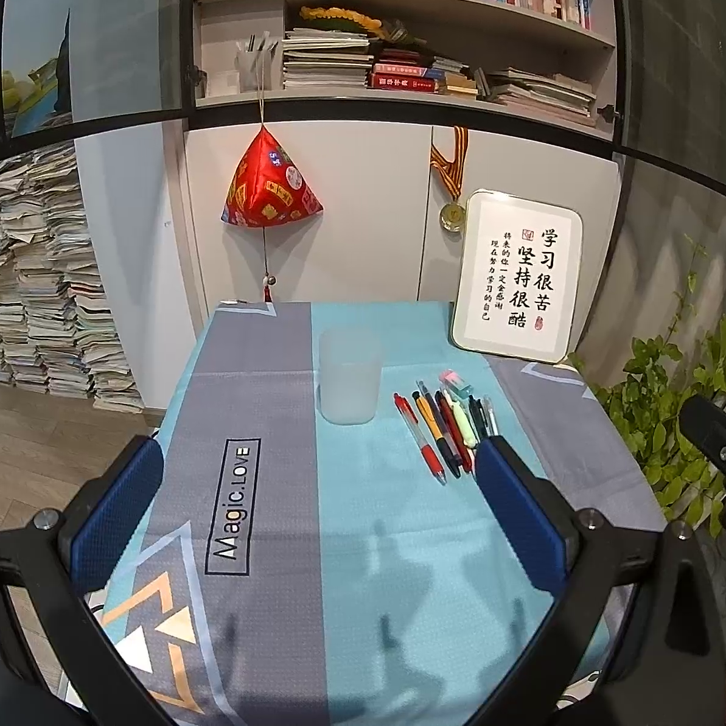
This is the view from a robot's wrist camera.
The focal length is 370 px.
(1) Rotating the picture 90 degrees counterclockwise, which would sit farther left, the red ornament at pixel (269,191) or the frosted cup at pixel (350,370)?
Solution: The red ornament.
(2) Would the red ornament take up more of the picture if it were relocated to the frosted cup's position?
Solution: Yes.
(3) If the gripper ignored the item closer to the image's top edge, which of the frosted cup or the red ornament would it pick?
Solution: The frosted cup.
